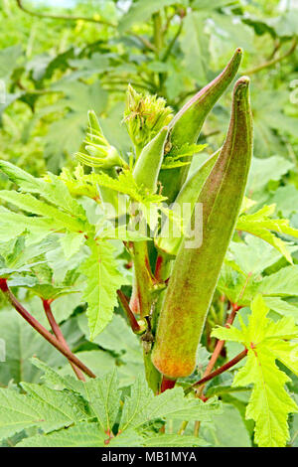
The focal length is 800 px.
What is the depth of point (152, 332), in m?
0.40
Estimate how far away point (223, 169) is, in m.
0.36
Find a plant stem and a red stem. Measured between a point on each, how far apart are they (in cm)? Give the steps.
Plant stem: pixel (219, 347), depth ≈ 42.7 cm
Red stem: pixel (60, 335), depth ≈ 43.9 cm
Gap in the image plane ≈ 8.7 cm
Depth gap = 43.9 - 42.7 = 1.2 cm
Distance = √(gap in the image plane² + depth gap²) = √(8.7² + 1.2²) = 8.8 cm
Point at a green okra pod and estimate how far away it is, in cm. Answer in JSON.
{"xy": [212, 249], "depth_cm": 37.7}
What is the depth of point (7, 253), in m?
0.40
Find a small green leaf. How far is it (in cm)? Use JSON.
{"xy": [100, 285], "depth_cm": 34.0}
